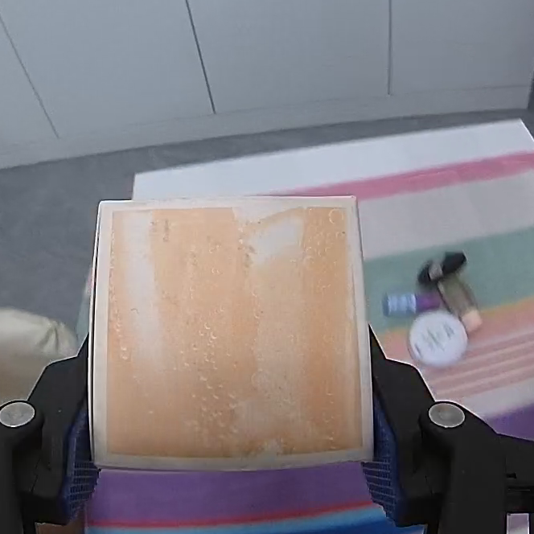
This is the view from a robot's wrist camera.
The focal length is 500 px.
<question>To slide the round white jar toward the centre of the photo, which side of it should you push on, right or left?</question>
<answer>right</answer>
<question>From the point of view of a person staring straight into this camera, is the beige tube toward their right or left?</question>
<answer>left</answer>
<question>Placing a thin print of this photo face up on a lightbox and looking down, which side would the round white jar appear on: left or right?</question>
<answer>right</answer>
